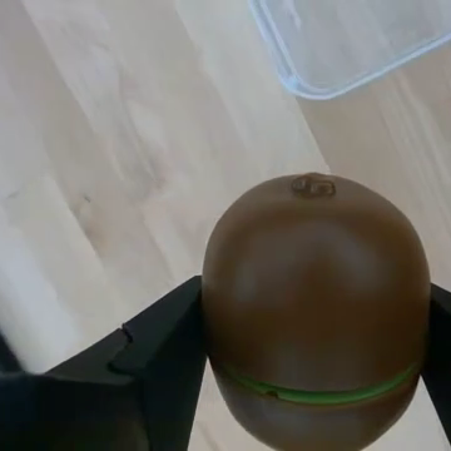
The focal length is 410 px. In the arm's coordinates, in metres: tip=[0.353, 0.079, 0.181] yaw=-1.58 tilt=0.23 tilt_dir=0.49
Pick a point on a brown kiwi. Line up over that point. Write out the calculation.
Brown kiwi: at (315, 295)
Spot straight below the gripper: (316, 300)
Error right in the image ≈ 0.001 m
Error up in the image ≈ 0.011 m
Image right, in the arm's axes = (cos(yaw), sin(yaw)) = (cos(-1.58), sin(-1.58)) = (-0.009, -1.000)
Image up, in the arm's axes = (-sin(yaw), cos(yaw)) = (1.000, -0.009)
Move = error right * image right + error up * image up = 0.001 * (-0.009, -1.000) + 0.011 * (1.000, -0.009) = (0.011, -0.001) m
Goal = tip + move = (0.353, 0.079) + (0.011, -0.001) = (0.364, 0.078) m
Length of the move = sqrt(0.011^2 + (-0.001)^2) = 0.011 m
Lined up already (within 0.02 m)? 0.011 < 0.02, so yes
